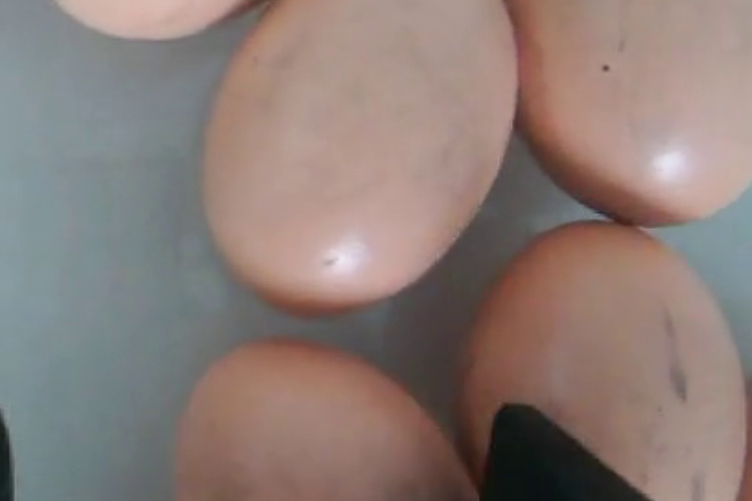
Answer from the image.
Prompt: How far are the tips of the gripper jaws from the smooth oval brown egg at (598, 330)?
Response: The smooth oval brown egg at (598, 330) is 5.2 cm away.

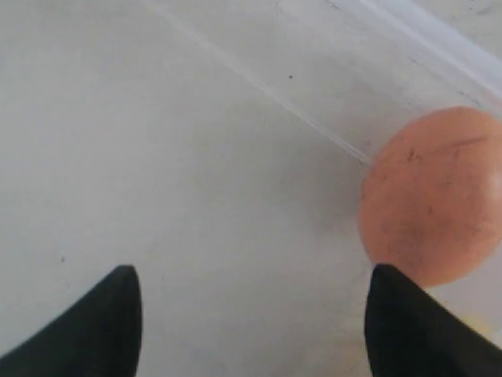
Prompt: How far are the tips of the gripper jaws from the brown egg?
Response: The brown egg is 5.8 cm away.

